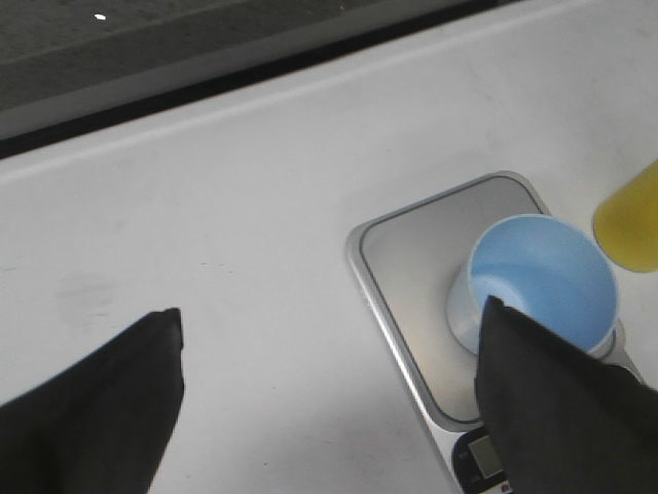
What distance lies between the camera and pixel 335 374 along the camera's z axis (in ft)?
1.134

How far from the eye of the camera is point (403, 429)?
1.097 ft

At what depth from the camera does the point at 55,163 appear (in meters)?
0.392

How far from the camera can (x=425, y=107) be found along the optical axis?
43.2 cm

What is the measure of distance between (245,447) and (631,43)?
1.569ft

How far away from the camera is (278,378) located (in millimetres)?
343

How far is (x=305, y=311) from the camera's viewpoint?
361 millimetres

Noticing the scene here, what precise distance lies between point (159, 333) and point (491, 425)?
69 mm

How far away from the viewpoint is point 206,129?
1.353 ft

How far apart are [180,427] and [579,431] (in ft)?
0.994

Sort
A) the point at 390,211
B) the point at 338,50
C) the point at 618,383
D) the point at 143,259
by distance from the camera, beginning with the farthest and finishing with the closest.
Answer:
the point at 338,50 → the point at 390,211 → the point at 143,259 → the point at 618,383

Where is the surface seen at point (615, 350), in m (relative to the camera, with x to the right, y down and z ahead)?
(0.195, 0.086, 0.347)

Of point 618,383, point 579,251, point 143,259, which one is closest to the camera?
point 618,383

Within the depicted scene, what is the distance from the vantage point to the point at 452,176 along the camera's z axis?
408 millimetres

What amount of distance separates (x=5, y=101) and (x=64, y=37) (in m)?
0.062

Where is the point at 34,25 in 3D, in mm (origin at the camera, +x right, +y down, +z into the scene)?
(-186, -125, 321)

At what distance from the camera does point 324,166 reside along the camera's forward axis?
0.406m

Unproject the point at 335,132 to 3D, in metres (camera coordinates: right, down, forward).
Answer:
(0.005, -0.076, 0.418)

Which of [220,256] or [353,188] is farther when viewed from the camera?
[353,188]

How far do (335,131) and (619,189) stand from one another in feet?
0.728

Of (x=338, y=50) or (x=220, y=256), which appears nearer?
(x=220, y=256)

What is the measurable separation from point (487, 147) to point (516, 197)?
7.5 cm

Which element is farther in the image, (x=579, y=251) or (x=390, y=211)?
(x=390, y=211)
